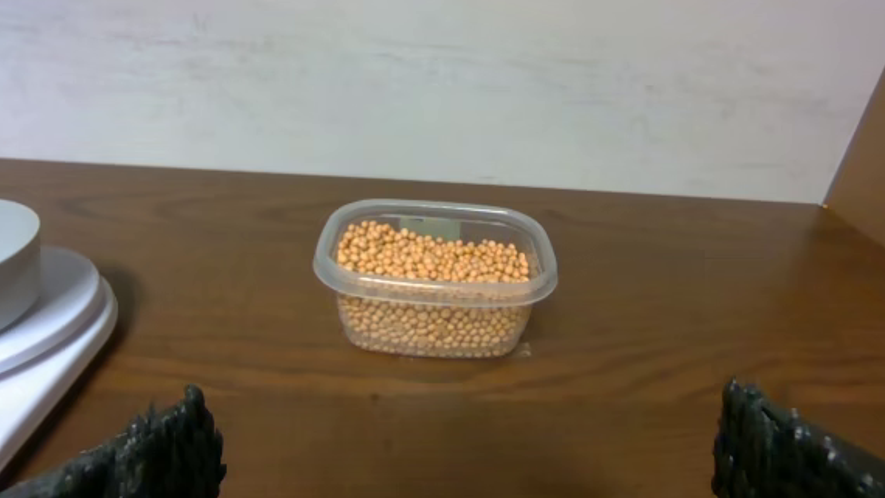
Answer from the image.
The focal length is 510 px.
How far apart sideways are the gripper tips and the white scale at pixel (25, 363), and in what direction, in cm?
24 left
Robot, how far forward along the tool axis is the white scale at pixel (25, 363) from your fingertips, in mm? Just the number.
154
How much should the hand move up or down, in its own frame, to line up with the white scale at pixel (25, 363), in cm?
9 down
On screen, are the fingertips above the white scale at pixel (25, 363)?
no
